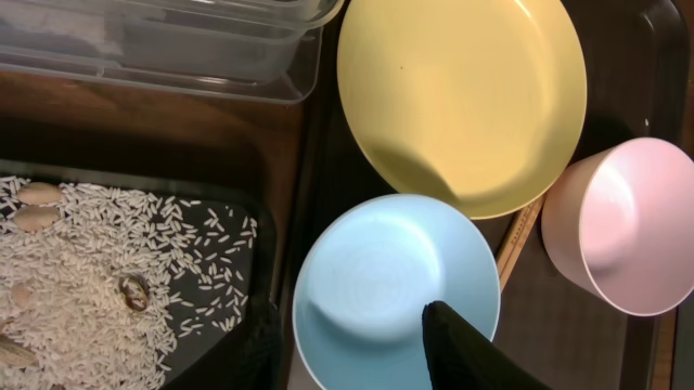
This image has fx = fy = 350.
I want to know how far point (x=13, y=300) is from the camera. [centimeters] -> about 18.1 centimeters
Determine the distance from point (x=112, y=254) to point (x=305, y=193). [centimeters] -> about 11.3 centimeters
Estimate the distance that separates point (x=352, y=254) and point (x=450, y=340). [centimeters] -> about 15.6 centimeters
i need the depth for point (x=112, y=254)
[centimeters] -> about 19.3 centimeters
